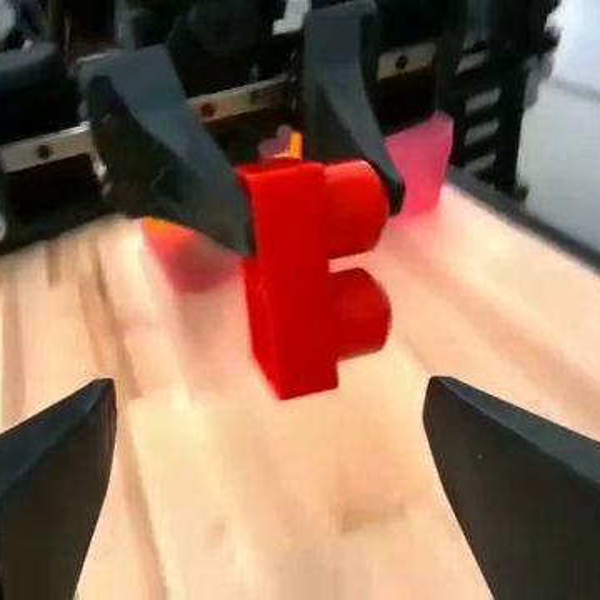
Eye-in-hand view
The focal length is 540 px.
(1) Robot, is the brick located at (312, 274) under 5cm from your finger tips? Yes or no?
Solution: Yes.
